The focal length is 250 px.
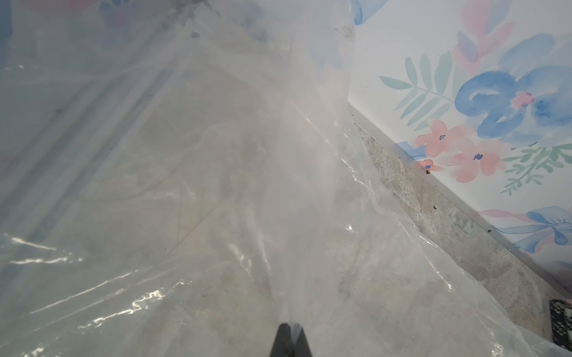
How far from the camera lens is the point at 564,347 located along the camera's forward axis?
0.42 meters

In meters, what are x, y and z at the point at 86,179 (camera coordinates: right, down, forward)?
(-0.153, 0.001, 0.192)

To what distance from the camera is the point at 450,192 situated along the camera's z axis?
1.432 feet

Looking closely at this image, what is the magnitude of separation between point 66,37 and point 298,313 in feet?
0.97

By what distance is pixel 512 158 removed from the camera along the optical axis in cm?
35.6

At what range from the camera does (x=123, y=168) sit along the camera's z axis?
205 mm

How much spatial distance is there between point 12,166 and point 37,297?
0.09 metres

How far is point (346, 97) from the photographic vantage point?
1.159 feet

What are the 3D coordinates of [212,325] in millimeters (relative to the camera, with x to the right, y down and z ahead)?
(-61, 115, 199)

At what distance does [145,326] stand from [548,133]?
49.0 cm

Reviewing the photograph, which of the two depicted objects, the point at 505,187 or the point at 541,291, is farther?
the point at 541,291

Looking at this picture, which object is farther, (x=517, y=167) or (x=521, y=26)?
(x=517, y=167)

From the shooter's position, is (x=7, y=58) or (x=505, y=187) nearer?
(x=7, y=58)

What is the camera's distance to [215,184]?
0.767 ft

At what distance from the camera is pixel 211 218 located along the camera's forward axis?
22.3 centimetres

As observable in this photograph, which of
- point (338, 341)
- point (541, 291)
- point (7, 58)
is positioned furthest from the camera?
point (541, 291)

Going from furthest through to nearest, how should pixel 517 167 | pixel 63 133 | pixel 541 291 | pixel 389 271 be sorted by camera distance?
pixel 541 291, pixel 517 167, pixel 389 271, pixel 63 133

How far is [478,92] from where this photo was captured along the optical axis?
304mm

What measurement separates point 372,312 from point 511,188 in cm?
32.7

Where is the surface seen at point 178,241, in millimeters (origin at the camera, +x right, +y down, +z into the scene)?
(-90, 50, 206)

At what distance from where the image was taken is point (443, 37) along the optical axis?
27.5 centimetres

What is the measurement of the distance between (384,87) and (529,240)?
0.45m

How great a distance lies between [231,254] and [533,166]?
0.44 m
